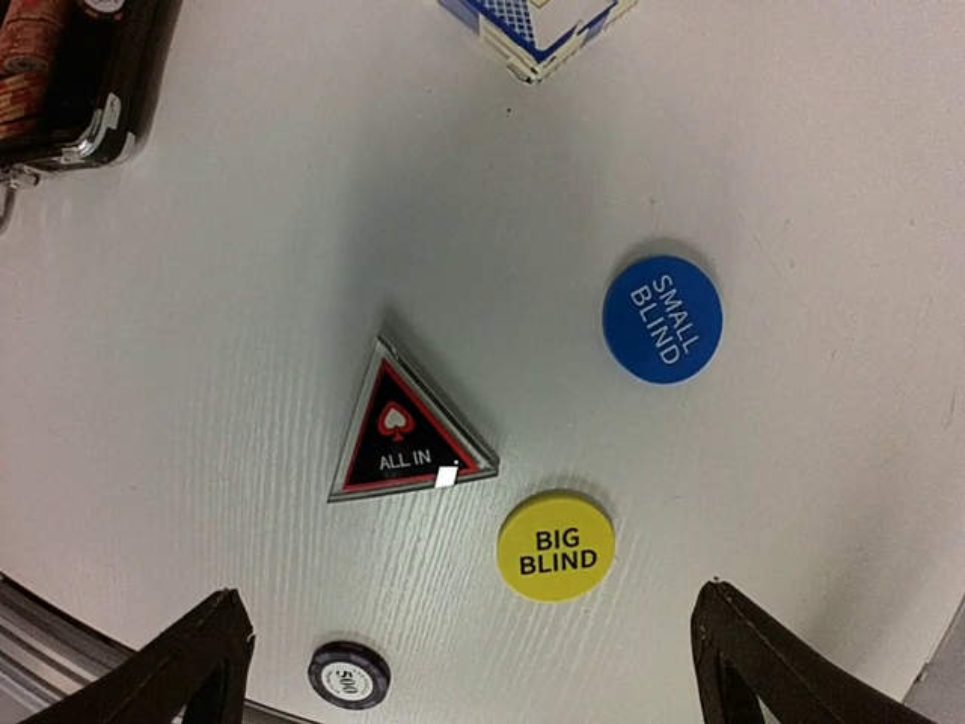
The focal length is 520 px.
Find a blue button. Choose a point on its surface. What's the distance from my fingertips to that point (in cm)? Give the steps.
Where the fingertips would meet: pixel (468, 627), depth ≈ 9.3 cm
Blue button: pixel (662, 319), depth ≈ 19.2 cm
Forward = object depth - fingertip depth = 19.2 - 9.3 = 9.9 cm
Right of the fingertips ≈ 7.5 cm
Down from the fingertips ≈ -6.9 cm
Distance = sqrt(forward^2 + right^2 + down^2) = sqrt(9.9^2 + 7.5^2 + (-6.9)^2) = 14.2 cm
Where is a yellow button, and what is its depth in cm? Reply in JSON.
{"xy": [555, 546], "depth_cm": 20.3}
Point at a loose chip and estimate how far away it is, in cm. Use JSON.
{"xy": [349, 674], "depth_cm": 21.5}
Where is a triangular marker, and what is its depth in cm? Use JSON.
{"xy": [404, 429], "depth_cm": 19.7}
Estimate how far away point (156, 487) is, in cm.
21.1
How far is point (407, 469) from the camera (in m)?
0.199
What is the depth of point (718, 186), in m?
0.190
